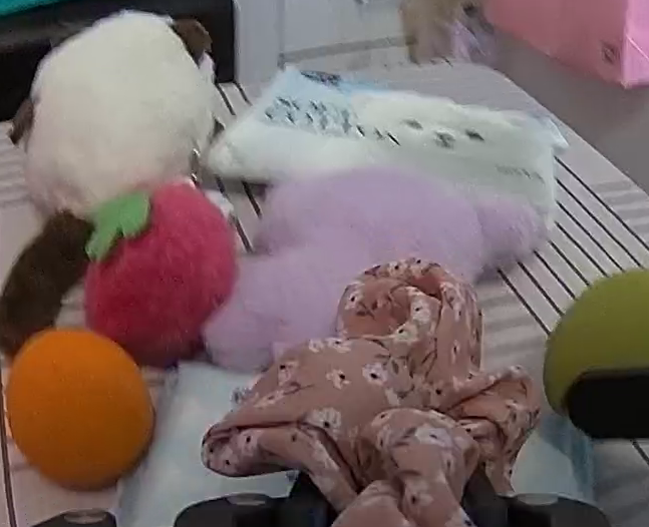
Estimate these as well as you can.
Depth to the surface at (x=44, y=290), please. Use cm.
24 cm.

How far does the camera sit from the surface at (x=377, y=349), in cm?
15 cm.

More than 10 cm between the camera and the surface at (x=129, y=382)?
Yes.

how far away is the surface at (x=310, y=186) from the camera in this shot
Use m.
0.26 m.

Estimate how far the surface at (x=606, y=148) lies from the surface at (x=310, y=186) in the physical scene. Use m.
0.84 m.

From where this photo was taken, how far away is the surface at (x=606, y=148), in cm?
98 cm.

